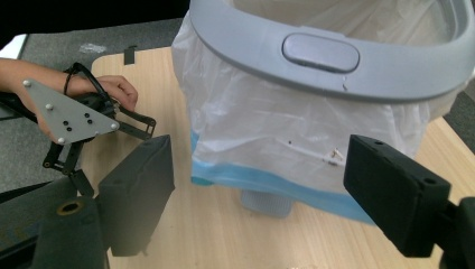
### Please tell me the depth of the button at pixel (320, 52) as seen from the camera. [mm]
132

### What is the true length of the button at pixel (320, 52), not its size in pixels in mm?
40

